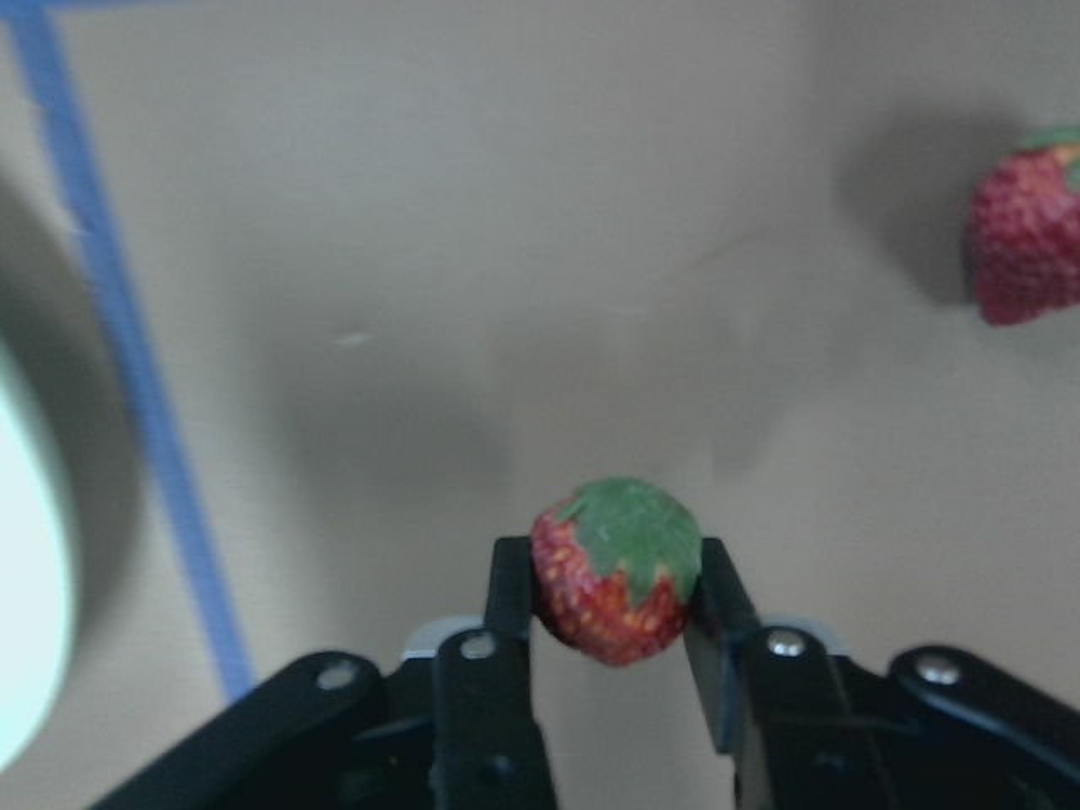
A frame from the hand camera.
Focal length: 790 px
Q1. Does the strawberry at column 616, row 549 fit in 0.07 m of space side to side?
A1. yes

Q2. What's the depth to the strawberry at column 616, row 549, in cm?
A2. 13.0 cm

